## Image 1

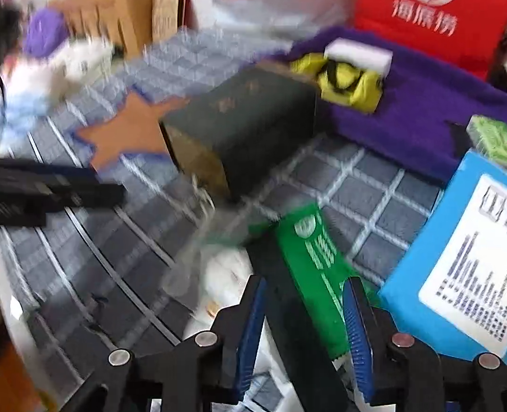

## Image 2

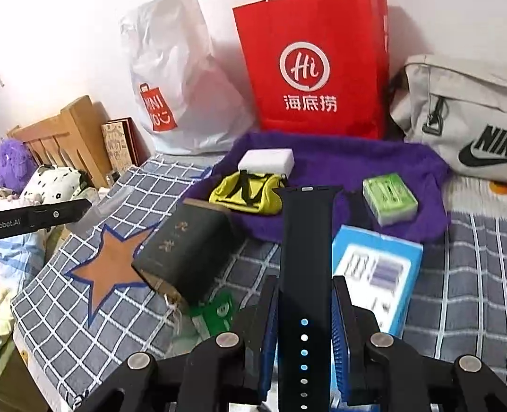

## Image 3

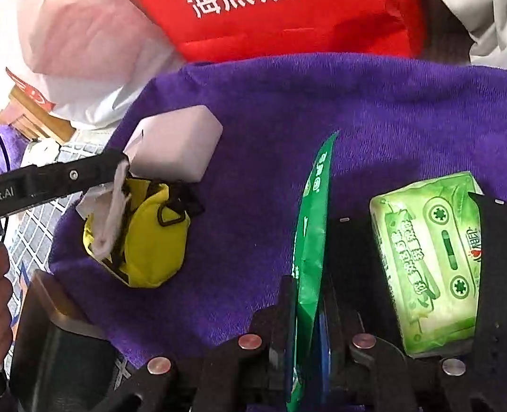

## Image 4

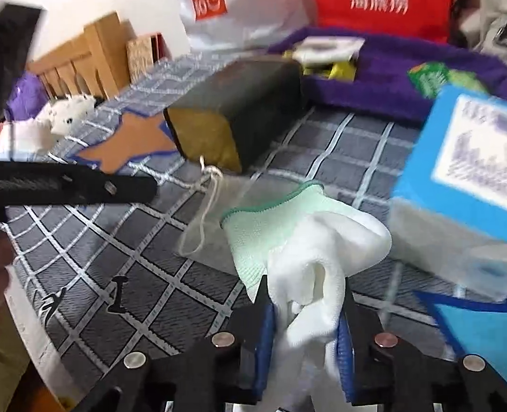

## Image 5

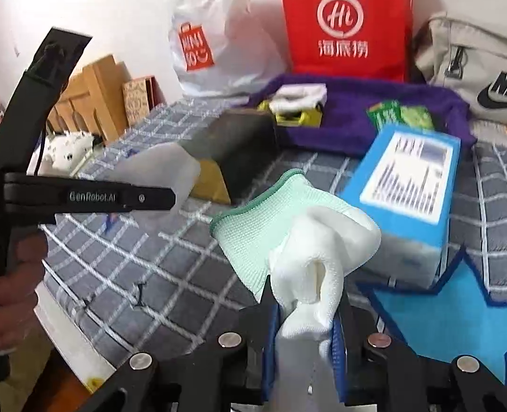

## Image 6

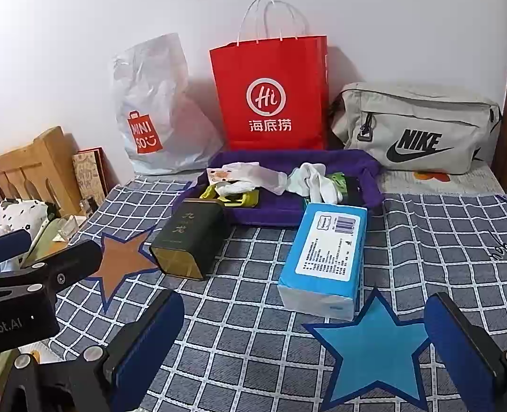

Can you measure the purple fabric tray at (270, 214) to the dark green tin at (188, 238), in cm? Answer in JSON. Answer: {"estimate_cm": 13.9}
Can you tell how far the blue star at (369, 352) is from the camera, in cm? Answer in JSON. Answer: {"estimate_cm": 27.7}
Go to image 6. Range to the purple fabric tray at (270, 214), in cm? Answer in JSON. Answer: {"estimate_cm": 46.4}
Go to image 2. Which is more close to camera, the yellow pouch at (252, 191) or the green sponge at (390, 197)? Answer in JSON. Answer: {"estimate": "green sponge"}
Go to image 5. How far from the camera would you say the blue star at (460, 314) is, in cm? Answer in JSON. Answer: {"estimate_cm": 16.9}
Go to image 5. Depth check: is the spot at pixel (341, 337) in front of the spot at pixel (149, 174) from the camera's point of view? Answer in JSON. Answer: {"estimate": true}
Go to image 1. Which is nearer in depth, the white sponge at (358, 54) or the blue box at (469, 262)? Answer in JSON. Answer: {"estimate": "blue box"}
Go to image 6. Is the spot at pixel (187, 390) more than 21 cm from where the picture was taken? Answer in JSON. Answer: {"estimate": true}
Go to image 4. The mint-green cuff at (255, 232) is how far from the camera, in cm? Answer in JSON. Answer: {"estimate_cm": 17.8}
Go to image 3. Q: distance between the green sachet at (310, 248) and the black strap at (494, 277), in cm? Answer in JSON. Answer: {"estimate_cm": 7.7}
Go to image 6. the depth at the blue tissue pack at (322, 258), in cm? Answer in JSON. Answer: {"estimate_cm": 33.8}
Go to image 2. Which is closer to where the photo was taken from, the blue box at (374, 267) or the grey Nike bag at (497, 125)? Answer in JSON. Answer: {"estimate": "blue box"}
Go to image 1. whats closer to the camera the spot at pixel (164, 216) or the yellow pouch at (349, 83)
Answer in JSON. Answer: {"estimate": "spot at pixel (164, 216)"}
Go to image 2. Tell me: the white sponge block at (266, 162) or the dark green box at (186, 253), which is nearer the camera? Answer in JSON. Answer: {"estimate": "dark green box"}
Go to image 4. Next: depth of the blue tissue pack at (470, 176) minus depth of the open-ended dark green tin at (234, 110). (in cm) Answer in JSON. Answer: {"estimate_cm": -8.7}
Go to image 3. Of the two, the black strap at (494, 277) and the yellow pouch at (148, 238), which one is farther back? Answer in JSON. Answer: {"estimate": "yellow pouch"}
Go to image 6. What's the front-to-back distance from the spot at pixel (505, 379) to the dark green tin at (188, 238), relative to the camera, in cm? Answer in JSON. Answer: {"estimate_cm": 35.6}
